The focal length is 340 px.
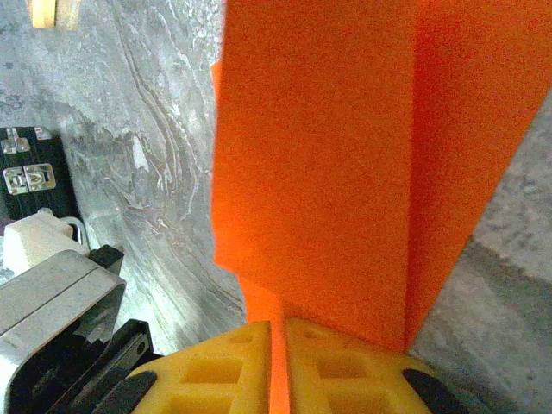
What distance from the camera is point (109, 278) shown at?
108 millimetres

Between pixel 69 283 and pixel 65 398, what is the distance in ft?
0.217

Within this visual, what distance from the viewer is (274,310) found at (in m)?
0.095

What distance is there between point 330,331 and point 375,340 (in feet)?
0.041

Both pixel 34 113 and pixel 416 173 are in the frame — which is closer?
pixel 416 173

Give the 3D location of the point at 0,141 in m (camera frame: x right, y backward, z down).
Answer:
(-0.273, -0.329, -0.066)

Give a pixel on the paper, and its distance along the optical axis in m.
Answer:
[345, 155], 0.068 m

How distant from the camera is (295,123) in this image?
0.075m

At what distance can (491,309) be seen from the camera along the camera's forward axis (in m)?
0.054

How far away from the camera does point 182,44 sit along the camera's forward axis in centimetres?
11.1

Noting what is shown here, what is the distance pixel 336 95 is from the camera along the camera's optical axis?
0.217 feet

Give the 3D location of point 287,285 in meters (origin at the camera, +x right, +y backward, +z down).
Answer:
(0.003, -0.088, 0.021)

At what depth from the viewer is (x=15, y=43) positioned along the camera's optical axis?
51.3 centimetres

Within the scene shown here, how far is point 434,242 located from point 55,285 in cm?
10.1

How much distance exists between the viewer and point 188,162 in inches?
5.06

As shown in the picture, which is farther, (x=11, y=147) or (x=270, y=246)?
(x=11, y=147)

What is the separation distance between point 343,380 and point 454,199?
1.47 inches

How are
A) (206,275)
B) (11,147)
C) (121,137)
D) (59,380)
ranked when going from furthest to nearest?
(11,147) > (121,137) > (206,275) > (59,380)
